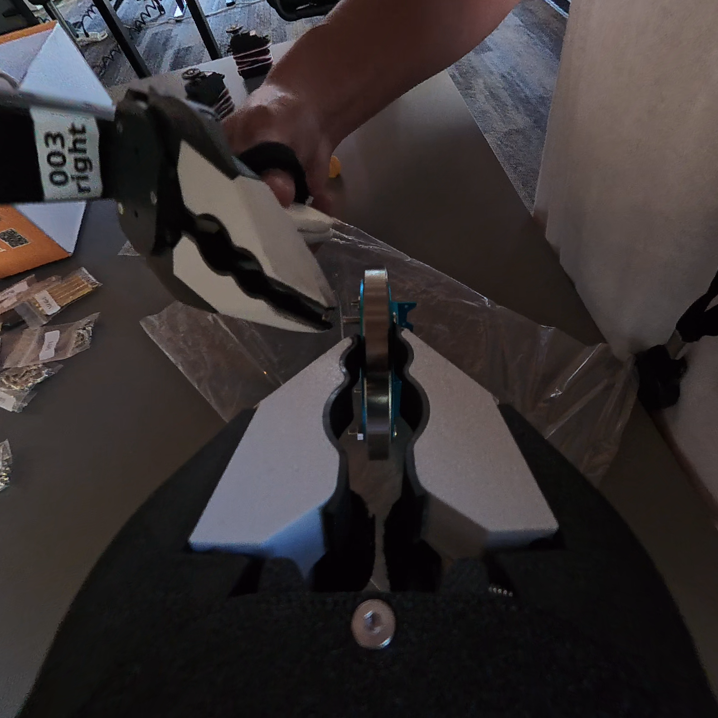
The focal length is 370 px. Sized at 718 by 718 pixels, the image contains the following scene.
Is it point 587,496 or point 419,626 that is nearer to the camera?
point 419,626

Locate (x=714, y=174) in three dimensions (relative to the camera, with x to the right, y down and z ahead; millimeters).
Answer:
(135, -70, 132)

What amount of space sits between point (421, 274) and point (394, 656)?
0.247 m

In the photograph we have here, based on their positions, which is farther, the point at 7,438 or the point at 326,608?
the point at 7,438

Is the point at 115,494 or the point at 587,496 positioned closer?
the point at 587,496

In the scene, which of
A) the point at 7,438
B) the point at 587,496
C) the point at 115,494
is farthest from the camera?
the point at 7,438

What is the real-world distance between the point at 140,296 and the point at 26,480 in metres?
0.150

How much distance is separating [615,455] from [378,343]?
0.474ft

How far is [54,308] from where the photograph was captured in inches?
12.52

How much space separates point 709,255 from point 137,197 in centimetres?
26.7

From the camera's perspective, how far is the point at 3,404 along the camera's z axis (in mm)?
275

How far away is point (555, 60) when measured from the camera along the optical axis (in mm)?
1889

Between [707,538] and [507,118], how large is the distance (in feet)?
6.558

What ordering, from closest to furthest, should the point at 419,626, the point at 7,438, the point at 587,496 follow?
the point at 419,626
the point at 587,496
the point at 7,438

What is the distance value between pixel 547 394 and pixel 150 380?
10.24 inches

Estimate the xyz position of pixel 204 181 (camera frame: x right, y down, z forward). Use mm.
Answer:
(-65, -76, 165)

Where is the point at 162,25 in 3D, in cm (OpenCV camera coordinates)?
(-162.7, -280.2, 329.1)

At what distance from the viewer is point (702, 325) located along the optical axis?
0.483 feet

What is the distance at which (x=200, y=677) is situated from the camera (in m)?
0.045

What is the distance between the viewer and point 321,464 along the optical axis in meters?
0.078

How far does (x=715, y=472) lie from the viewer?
0.157m

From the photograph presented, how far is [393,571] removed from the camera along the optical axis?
0.563 feet

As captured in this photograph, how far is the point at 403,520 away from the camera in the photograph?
0.599ft
